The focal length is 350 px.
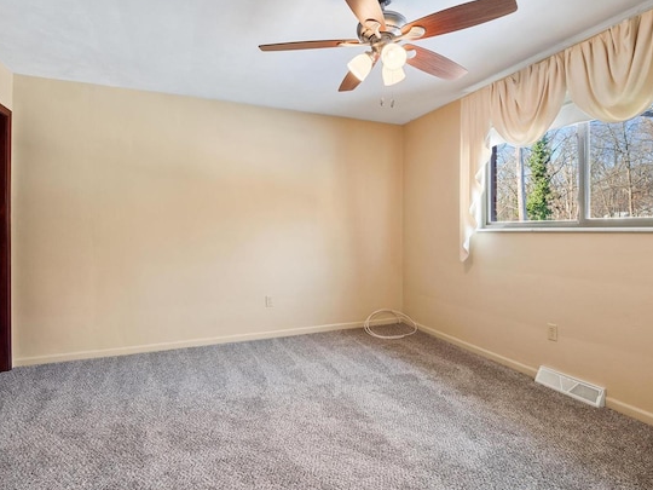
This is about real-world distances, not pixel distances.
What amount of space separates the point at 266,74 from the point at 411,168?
1951mm

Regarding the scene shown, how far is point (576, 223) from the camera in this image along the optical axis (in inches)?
97.4

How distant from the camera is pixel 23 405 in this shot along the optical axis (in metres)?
2.25

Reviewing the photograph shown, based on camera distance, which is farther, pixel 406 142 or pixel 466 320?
pixel 406 142

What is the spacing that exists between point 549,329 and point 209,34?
310cm

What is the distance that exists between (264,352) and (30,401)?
1619 mm

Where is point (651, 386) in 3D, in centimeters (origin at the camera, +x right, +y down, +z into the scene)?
(186, 81, 199)

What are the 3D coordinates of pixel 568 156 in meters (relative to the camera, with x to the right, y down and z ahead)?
(1.79, -0.65, 2.57)

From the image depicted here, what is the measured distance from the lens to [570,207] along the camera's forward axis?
255cm

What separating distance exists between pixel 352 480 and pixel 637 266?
200cm

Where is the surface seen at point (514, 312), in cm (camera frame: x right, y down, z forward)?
(152, 54, 282)

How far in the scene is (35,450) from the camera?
1794mm

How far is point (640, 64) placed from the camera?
6.29 ft

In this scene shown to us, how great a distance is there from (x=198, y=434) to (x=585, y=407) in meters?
2.32

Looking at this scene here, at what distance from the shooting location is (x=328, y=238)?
3892 mm

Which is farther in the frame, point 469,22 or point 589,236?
point 589,236

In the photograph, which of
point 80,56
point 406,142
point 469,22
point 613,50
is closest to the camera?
point 469,22

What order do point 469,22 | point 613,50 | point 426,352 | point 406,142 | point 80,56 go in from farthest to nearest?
1. point 406,142
2. point 426,352
3. point 80,56
4. point 613,50
5. point 469,22

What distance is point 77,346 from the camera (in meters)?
3.05

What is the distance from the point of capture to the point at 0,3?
199 cm

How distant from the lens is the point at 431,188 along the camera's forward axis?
146 inches

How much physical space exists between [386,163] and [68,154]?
3092 millimetres

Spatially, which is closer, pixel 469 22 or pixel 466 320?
pixel 469 22
